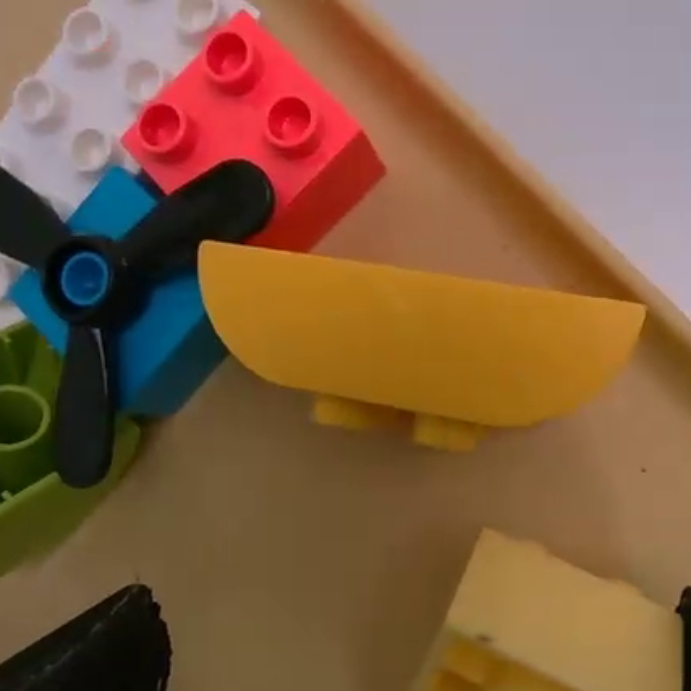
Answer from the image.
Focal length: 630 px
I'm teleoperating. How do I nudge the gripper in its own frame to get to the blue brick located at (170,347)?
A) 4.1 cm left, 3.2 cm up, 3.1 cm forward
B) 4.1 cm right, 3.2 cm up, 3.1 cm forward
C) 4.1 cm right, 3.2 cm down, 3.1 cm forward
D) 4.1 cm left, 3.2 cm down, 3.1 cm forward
A)
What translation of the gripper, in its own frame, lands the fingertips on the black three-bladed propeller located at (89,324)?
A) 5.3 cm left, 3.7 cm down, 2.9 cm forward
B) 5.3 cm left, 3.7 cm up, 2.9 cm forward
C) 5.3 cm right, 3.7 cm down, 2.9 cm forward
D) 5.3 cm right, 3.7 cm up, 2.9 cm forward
B)
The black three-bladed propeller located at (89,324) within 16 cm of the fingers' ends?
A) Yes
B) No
A)
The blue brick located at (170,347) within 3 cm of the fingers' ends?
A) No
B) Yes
A)
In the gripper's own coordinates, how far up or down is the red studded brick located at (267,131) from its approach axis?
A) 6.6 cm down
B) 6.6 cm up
B)
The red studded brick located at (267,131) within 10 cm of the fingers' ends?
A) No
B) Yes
B)
